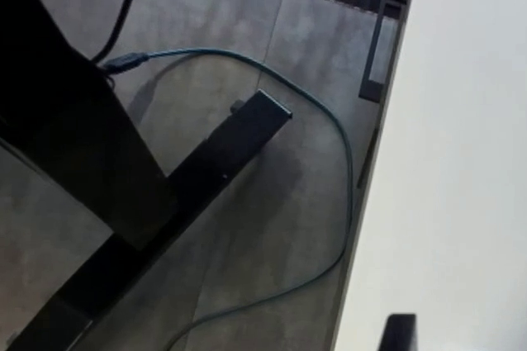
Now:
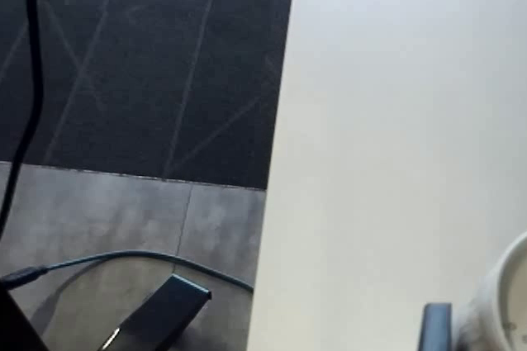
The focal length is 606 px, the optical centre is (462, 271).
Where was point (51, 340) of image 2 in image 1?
[147, 127]
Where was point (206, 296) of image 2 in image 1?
[288, 116]
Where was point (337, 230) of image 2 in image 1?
[412, 240]
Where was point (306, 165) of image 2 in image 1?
[398, 176]
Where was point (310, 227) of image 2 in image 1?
[393, 235]
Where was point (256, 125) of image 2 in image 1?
out of view
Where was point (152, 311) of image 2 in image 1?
[239, 123]
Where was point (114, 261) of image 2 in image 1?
[206, 57]
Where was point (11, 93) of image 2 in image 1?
out of view
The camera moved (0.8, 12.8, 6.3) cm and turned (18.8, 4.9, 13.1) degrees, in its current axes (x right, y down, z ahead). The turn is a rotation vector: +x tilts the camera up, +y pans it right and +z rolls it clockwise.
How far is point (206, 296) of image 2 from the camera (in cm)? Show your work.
Match in image 1: (288, 116)
Lens distortion: small
Corrected for the turn = (288, 116) rotated by (-18.8, -4.9, -13.1) degrees = (226, 365)
Parallax in y = 365 - 296 = 69 px
Pixels from centre = 365 - 271 = 94 px
Depth = (focal length * move down - pixels from centre * move ahead) / parallax = (606 * 12.8 - 94 * 6.3) / 69 = (7756.8 - 592.2) / 69 = 7164.6 / 69 = 103.8 cm
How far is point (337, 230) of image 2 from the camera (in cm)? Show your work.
Match in image 1: (412, 240)
Lens distortion: small
Corrected for the turn = (412, 240) rotated by (-18.8, -4.9, -13.1) degrees = (374, 462)
Parallax in y = 462 - 230 = 232 px
Pixels from centre = 462 - 271 = 191 px
Depth = (focal length * move down - pixels from centre * move ahead) / parallax = (606 * 12.8 - 191 * 6.3) / 232 = (7756.8 - 1203.3) / 232 = 6553.5 / 232 = 28.2 cm
